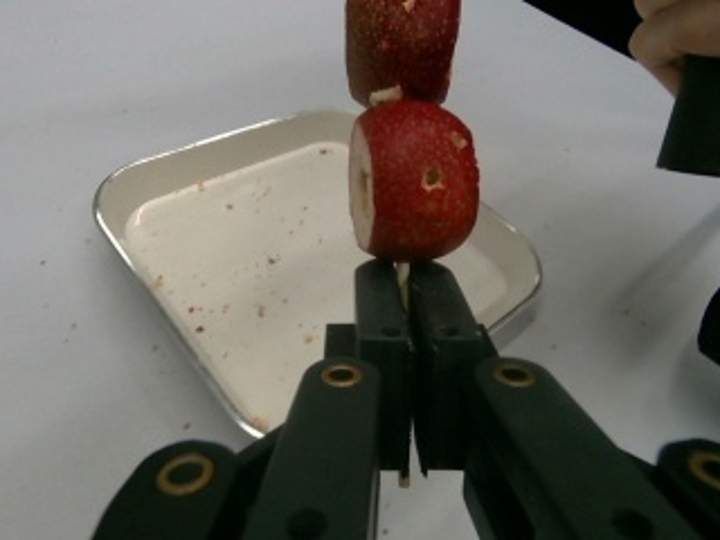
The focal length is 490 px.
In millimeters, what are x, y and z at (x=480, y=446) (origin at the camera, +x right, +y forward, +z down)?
(18, 71, 26)

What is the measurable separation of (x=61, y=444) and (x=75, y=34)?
0.268m

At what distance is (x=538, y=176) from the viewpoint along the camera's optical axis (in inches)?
11.62

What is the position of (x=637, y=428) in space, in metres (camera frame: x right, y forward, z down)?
(0.108, 0.191, 0.062)

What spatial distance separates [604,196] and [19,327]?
0.302m

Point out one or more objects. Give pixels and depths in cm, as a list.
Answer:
- small metal tray (165, 181): 21.9 cm

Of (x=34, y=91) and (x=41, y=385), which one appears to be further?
(x=34, y=91)

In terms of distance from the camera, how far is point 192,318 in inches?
7.15

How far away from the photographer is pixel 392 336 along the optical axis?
80 mm

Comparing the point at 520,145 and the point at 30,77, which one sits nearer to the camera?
the point at 30,77

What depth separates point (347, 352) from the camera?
8.5 centimetres

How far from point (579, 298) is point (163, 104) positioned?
0.795ft

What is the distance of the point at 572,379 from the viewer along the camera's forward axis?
20.1 cm

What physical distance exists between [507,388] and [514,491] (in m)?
0.014

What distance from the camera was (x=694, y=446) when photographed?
60mm

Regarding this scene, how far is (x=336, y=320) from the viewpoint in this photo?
7.63 inches

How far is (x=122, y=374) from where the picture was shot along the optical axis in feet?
0.543

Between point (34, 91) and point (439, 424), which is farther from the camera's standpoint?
point (34, 91)
